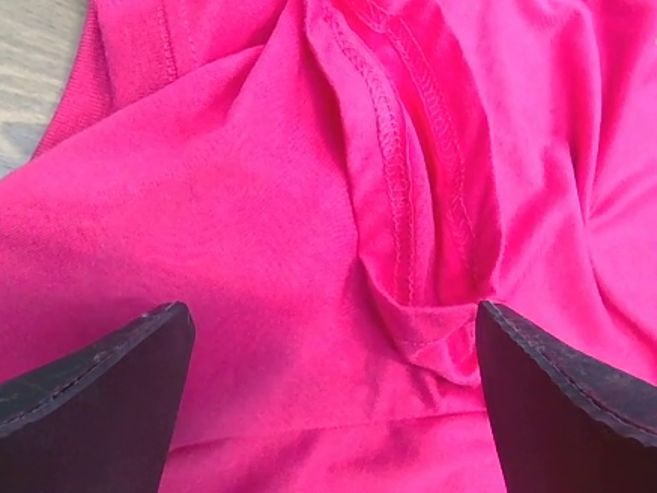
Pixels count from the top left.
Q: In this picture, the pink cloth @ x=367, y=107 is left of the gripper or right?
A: right
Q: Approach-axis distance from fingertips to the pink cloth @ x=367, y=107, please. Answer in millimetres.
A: 83 millimetres
